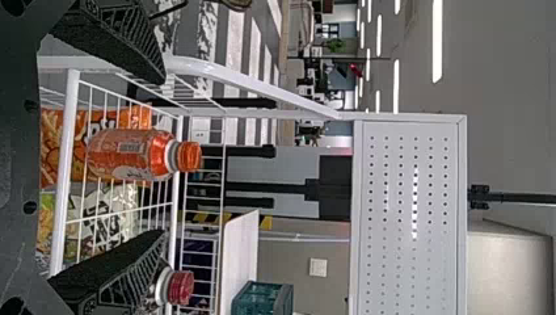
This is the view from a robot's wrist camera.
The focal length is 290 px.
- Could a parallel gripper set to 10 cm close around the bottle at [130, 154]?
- yes
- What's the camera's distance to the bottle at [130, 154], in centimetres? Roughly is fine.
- 33 cm
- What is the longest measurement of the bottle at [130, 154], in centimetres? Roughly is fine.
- 13 cm
